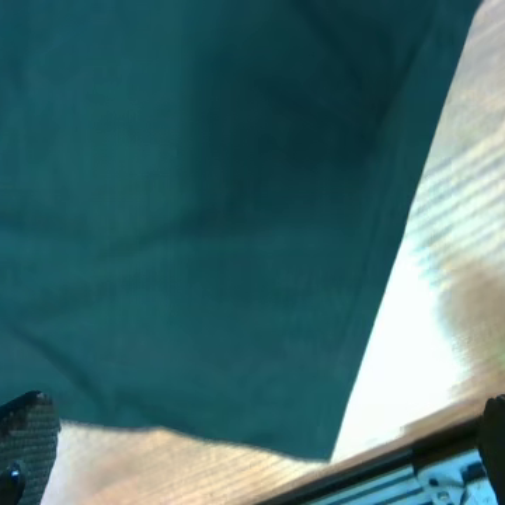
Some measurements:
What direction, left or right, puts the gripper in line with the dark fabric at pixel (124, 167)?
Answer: Left.
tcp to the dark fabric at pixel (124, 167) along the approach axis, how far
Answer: The dark fabric at pixel (124, 167): 17.4 centimeters.
